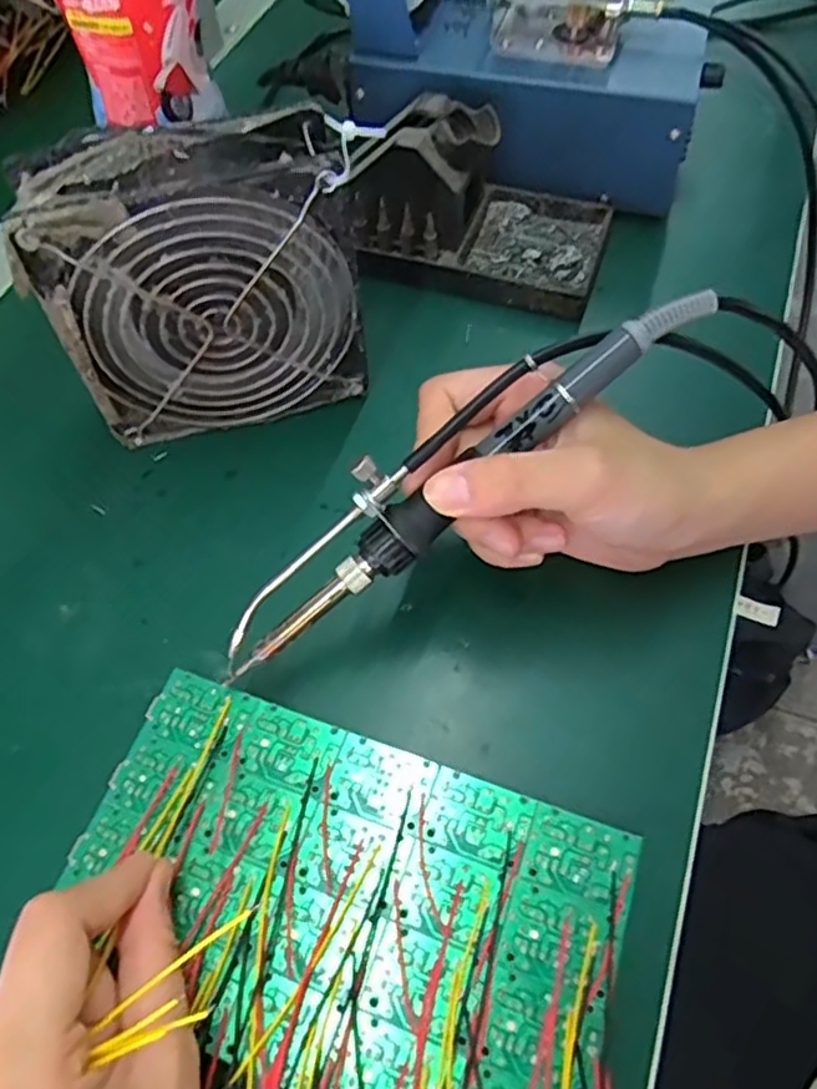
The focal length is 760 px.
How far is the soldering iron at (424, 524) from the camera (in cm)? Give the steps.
Opposite edges: (229, 680), (704, 290)
Real span across the view ≈ 21.1 cm
Span in the image = √((704 − 229)² + (680 − 290)²) = 615 px
Depth = focal length × real span / span in the image = 760 × 21.1 / 615 = 26.1 cm
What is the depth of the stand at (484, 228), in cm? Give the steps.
Opposite edges: (351, 167), (609, 230)
Real span across the view ≈ 13.7 cm
Span in the image = √((609 − 351)² + (230 − 167)²) = 266 px
Depth = focal length × real span / span in the image = 760 × 13.7 / 266 = 39.1 cm
